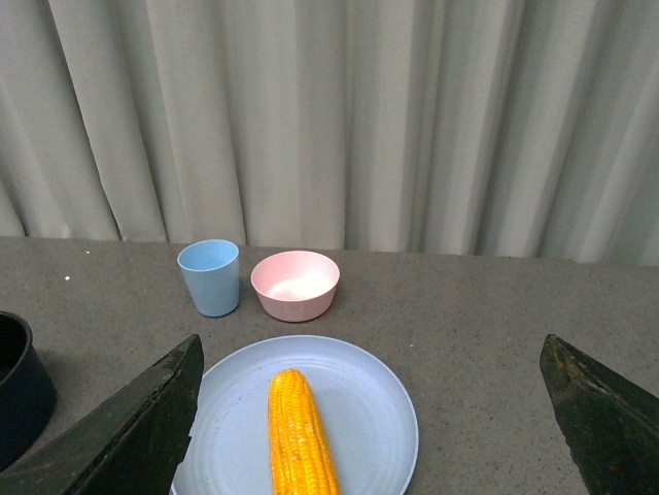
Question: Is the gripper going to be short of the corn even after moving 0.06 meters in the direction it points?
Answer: Yes

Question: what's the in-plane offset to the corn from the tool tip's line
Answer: 0.031 meters to the left, 0.233 meters down

